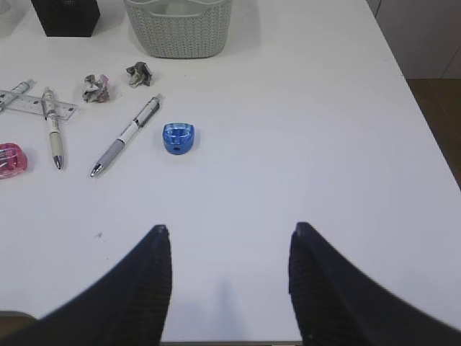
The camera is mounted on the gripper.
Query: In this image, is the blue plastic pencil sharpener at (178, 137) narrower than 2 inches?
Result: Yes.
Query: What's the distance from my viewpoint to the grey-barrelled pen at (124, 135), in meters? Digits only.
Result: 0.430
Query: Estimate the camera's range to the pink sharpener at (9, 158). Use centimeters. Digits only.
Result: 39.8
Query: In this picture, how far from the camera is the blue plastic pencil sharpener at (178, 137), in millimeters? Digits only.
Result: 417
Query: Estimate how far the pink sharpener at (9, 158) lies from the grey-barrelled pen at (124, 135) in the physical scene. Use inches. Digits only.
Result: 5.0
